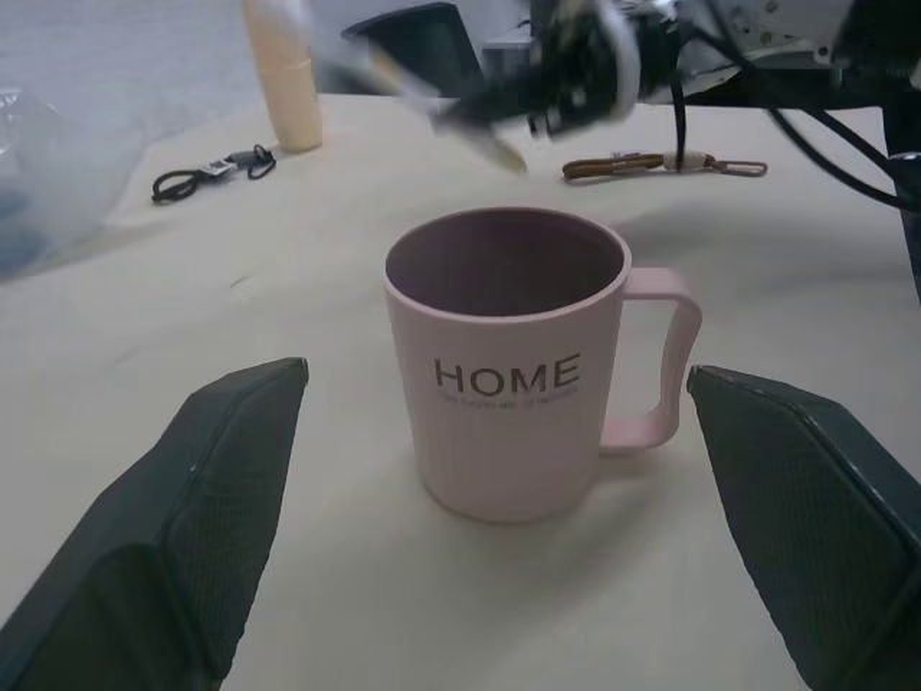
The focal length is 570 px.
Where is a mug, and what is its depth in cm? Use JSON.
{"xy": [510, 389], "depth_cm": 16.4}
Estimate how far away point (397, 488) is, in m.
0.227
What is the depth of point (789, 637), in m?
0.072
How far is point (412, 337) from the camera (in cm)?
16.8
